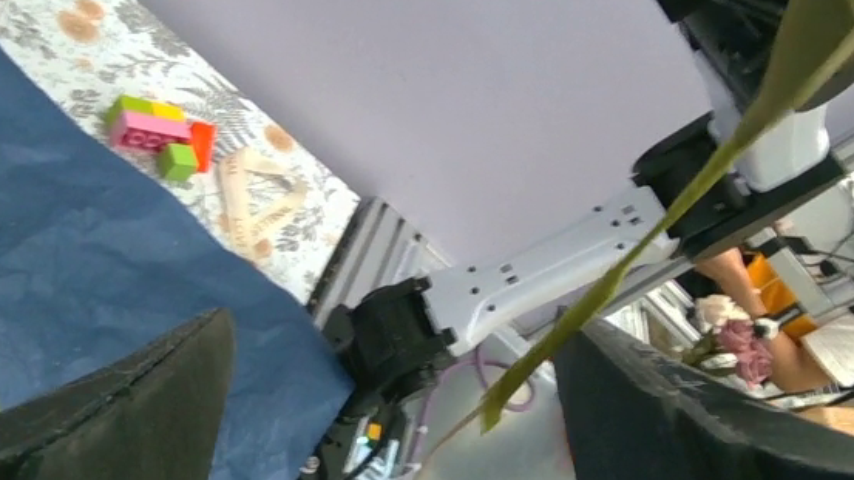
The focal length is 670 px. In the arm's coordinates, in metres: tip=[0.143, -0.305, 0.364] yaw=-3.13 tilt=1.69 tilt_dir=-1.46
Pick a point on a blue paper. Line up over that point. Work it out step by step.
Blue paper: pixel (84, 263)
Where the gripper would land: (393, 323)
Offset right in the picture ≈ -0.031 m
Offset up in the picture ≈ 0.269 m
Picture right, in the arm's axes = (cos(yaw), sin(yaw)) = (cos(-3.13), sin(-3.13)) = (-1.000, -0.012)
Picture up, in the arm's axes = (-sin(yaw), cos(yaw)) = (0.012, -1.000)
Move = offset right * picture right + offset up * picture up = -0.031 * (-1.000, -0.012) + 0.269 * (0.012, -1.000) = (0.034, -0.269) m
Target = tip + move = (0.143, -0.305) + (0.034, -0.269) = (0.177, -0.574) m
Length of the move = sqrt(0.034^2 + (-0.269)^2) = 0.271 m
Lined up before moving (within 0.02 m)? 0.271 >= 0.02, so no
